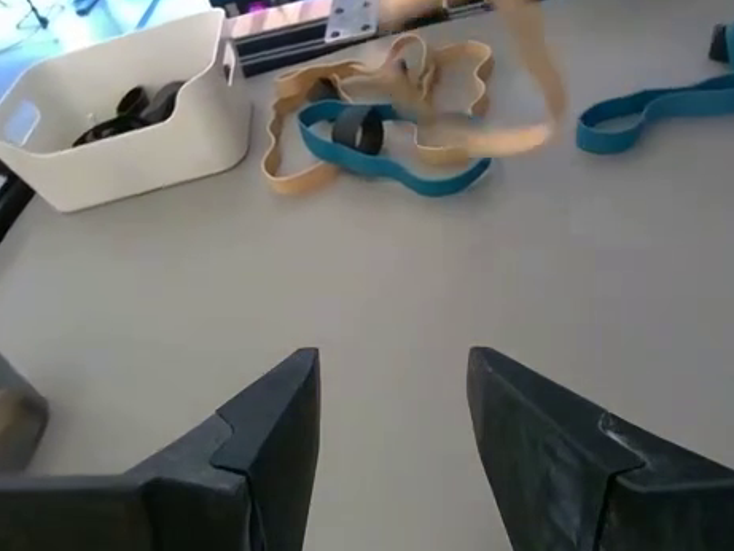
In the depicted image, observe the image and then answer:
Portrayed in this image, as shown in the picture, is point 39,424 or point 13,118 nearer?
point 39,424

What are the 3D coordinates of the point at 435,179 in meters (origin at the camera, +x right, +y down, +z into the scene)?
(0.045, -0.064, 0.349)

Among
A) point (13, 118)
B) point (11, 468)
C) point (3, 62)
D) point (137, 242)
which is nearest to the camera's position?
point (11, 468)

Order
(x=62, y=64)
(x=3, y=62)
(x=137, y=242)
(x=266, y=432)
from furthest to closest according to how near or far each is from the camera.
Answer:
(x=3, y=62) → (x=62, y=64) → (x=137, y=242) → (x=266, y=432)

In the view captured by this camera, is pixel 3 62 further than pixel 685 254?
Yes

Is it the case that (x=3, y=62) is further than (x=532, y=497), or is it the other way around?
(x=3, y=62)

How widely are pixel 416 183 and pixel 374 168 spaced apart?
3.2cm

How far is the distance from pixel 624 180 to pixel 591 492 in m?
0.291

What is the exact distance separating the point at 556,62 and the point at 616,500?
41.8cm

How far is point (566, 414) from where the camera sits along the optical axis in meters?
0.074

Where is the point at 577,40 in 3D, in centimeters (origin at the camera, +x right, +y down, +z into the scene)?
(16.9, -18.9, 42.2)

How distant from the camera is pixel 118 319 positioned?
328 mm

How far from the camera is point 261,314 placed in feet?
1.000

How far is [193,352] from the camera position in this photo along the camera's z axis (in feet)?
0.971

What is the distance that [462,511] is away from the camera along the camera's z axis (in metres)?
0.209

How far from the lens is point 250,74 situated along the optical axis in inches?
19.99

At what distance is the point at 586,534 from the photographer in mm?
64

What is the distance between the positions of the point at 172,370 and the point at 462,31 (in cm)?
38.3

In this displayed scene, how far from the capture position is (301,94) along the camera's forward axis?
1.441ft

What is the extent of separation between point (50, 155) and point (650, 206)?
1.352 ft

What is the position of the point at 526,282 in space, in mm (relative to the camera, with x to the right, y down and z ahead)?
(85, 4, 279)

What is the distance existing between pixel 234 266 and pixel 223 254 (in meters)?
0.017

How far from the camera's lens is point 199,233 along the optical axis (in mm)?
369
